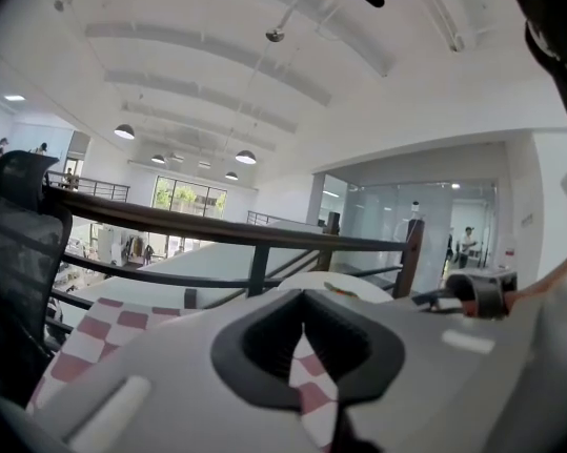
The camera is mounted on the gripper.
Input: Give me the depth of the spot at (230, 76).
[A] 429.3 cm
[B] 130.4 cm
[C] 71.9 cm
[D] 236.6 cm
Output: [D]
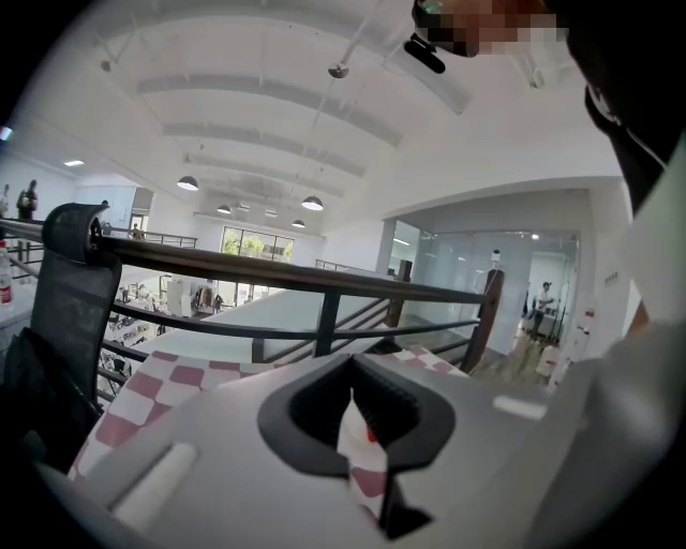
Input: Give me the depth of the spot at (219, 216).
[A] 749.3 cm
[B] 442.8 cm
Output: [B]
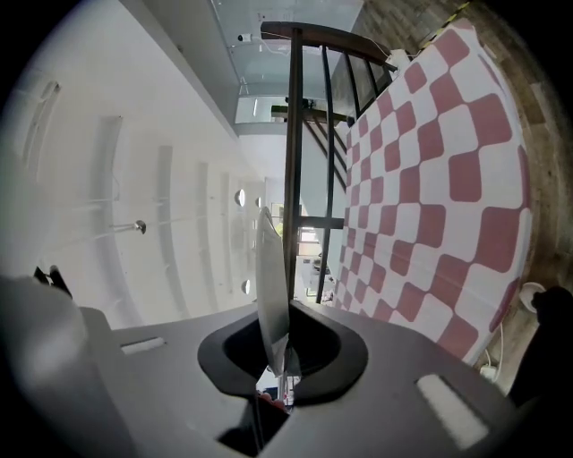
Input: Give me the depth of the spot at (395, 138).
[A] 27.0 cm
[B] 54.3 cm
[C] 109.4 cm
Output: [A]
